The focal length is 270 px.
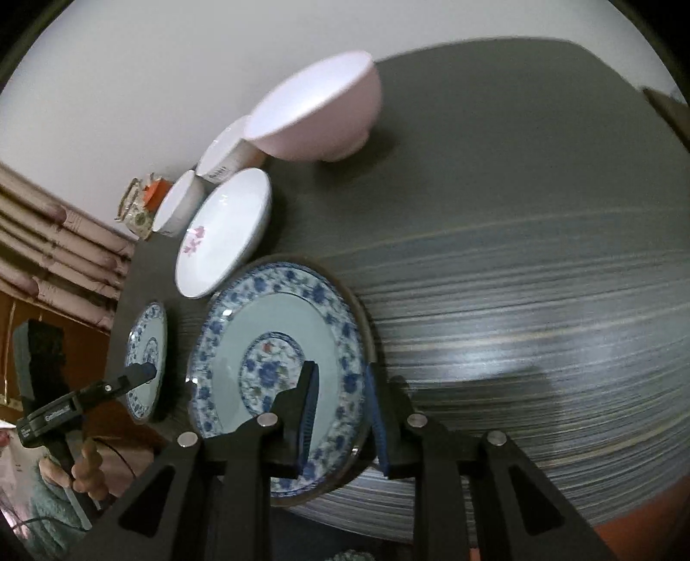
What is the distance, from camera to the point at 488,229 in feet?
0.506

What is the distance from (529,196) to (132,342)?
0.560 meters

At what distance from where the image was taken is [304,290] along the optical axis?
19.6cm

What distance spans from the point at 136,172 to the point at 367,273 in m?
0.787

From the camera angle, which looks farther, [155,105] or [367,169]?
[155,105]

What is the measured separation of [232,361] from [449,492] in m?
0.212

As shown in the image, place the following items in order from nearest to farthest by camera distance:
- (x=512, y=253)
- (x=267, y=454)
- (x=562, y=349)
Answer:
(x=267, y=454)
(x=562, y=349)
(x=512, y=253)

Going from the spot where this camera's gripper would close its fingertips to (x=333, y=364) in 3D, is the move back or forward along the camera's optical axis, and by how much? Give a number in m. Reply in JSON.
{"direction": "forward", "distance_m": 0.040}

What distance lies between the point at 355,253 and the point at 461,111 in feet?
0.613

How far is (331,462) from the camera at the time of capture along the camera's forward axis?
5.36 inches

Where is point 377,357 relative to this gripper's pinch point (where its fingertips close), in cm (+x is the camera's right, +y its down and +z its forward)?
(2.2, 0.0, 3.7)

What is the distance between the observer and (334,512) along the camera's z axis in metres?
0.141

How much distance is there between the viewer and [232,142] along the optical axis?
0.314 metres

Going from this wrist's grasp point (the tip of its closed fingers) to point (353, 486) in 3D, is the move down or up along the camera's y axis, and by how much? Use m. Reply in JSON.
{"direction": "down", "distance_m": 0.084}

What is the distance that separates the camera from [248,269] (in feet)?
0.738

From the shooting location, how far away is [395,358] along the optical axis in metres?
0.160

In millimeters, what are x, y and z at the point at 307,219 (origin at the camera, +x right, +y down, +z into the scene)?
(-32, -75, 243)

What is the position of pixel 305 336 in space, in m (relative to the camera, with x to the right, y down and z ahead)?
(-0.026, 0.026, 0.189)

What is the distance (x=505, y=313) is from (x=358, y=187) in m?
0.162

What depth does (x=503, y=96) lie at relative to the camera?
17.7 centimetres

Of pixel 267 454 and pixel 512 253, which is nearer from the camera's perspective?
pixel 267 454

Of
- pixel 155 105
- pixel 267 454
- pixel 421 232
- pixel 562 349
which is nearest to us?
pixel 267 454

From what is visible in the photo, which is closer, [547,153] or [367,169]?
[547,153]

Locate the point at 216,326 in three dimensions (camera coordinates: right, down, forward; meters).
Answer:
(-0.119, 0.026, 0.236)

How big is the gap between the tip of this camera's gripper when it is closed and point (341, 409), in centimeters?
3.8

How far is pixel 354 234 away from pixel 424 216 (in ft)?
0.188

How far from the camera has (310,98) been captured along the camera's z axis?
0.245 metres
